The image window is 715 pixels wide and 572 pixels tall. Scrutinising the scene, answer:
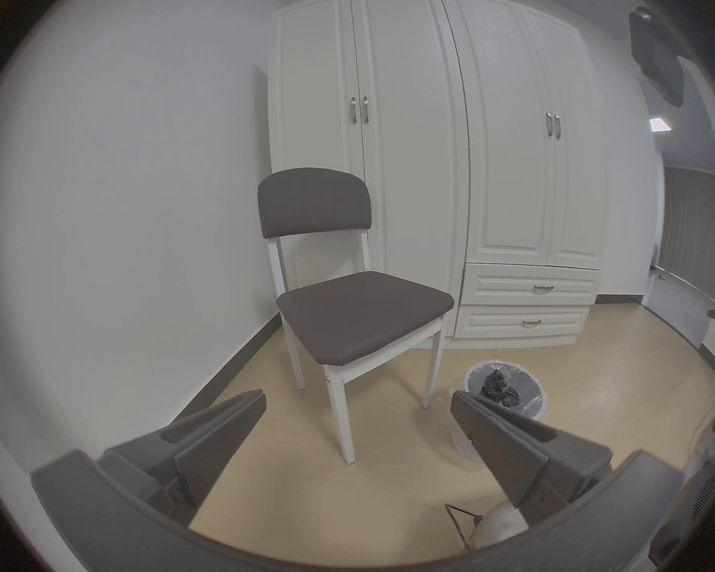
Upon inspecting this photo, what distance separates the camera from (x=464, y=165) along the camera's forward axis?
651 mm

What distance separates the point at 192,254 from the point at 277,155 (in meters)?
0.533

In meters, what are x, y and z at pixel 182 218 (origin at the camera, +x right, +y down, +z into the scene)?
(-0.634, -0.252, 0.586)

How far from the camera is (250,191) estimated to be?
37.82 inches

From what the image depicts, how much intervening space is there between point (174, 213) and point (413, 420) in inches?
43.36

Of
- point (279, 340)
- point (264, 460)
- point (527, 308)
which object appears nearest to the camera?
point (264, 460)

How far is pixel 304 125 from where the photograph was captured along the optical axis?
2.264ft

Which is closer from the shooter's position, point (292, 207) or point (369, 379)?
point (292, 207)

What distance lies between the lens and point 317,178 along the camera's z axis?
599 mm

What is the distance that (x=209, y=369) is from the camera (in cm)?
69.2

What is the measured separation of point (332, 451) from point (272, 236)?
676mm

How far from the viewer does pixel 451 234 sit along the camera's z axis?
2.477ft

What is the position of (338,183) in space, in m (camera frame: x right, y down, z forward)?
(-0.062, -0.339, 0.641)

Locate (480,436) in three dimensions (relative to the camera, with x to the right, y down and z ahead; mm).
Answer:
(49, 59, 61)

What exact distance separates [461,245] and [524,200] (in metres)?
0.332

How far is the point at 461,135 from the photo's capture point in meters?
0.611

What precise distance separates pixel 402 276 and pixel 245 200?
863 millimetres

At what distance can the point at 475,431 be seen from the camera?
0.214 feet

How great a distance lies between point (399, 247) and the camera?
813 mm

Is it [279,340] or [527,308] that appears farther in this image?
[279,340]

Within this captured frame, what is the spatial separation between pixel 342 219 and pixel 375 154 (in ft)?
0.980

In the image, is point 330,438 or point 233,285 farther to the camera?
point 233,285

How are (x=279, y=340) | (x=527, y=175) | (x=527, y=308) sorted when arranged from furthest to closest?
(x=279, y=340) > (x=527, y=308) > (x=527, y=175)
